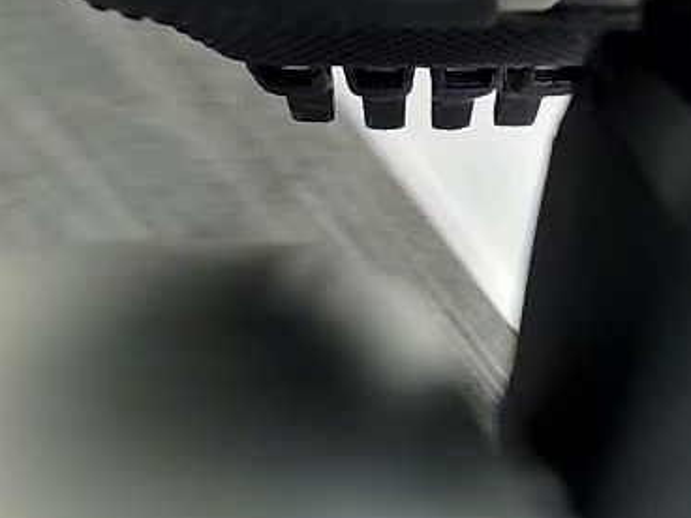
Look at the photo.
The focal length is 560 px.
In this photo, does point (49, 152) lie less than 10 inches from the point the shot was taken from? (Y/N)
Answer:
N
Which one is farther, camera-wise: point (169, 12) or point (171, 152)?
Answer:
point (171, 152)
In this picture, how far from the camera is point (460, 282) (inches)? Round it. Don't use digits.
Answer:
twenty-eight inches
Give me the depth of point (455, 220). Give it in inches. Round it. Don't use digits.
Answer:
twenty-four inches
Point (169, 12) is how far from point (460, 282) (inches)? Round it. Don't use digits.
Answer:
twenty-seven inches
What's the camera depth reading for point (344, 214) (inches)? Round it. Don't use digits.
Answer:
twenty-seven inches
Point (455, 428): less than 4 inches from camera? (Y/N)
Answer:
Y
